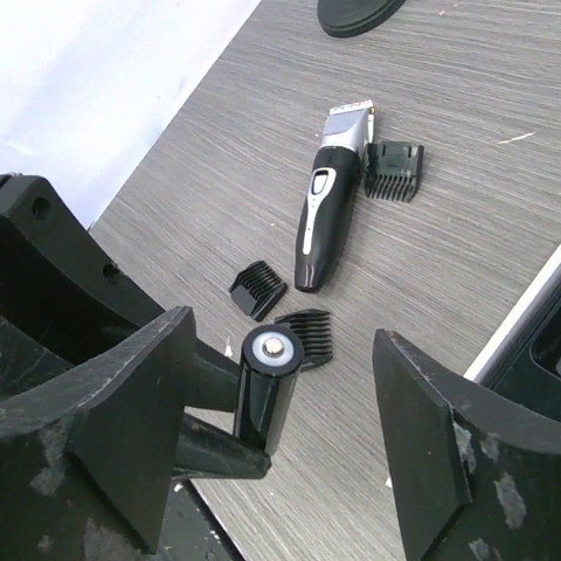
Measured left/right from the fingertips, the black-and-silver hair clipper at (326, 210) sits 0.04 metres right.
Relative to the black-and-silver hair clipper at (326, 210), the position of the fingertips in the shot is lower.
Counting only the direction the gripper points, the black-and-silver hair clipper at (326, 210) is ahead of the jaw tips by 0.23 metres.
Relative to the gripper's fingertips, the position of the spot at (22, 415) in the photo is lower.
